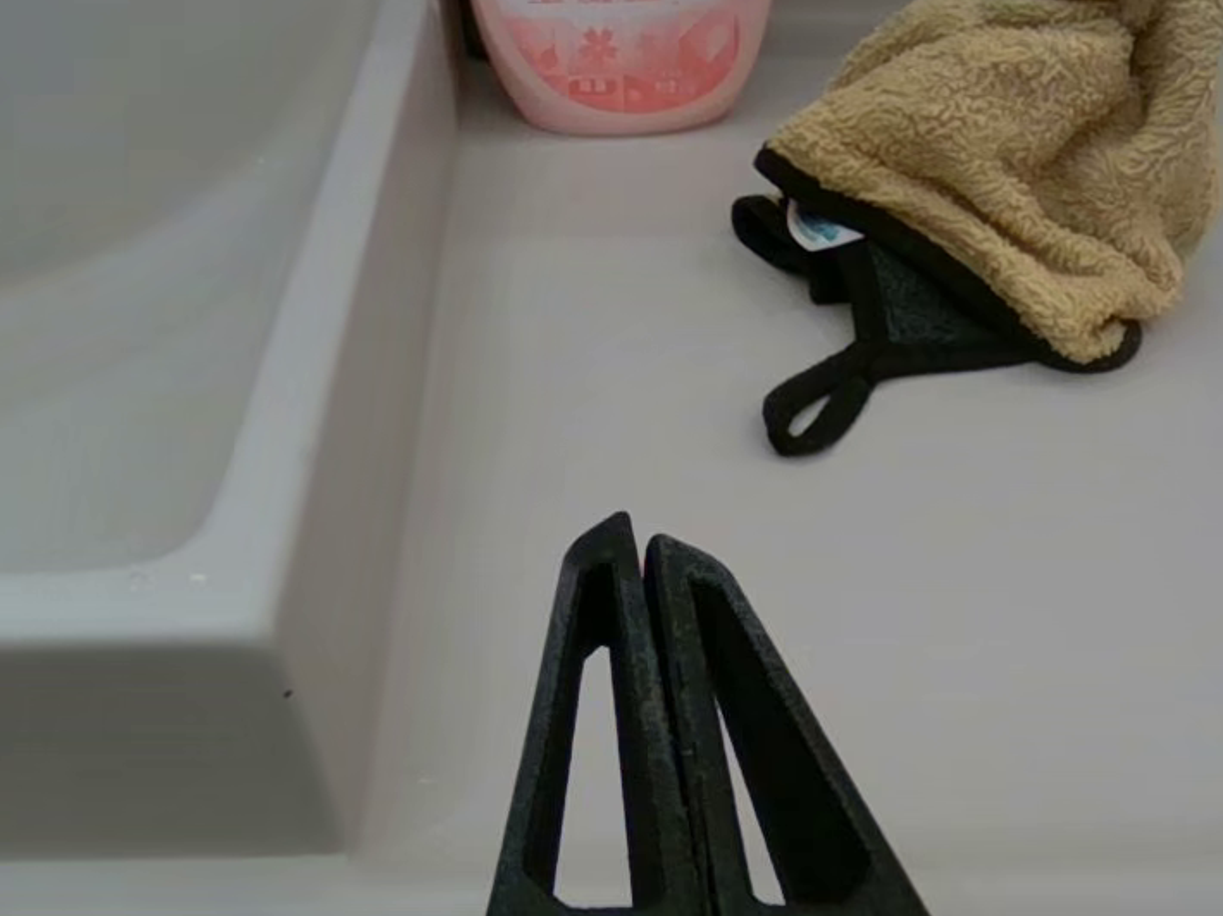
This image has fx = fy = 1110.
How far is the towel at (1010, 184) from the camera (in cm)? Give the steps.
True span ≈ 12.1 cm
Endpoints: (776, 184), (1220, 184)
Apparent span = 1220 - 776 = 444 px
Distance from the camera = focal length · true span / apparent span = 1110 · 12.1 / 444 = 30.2 cm
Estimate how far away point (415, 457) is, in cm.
29.2
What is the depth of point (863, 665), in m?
0.240
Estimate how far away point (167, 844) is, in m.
0.203
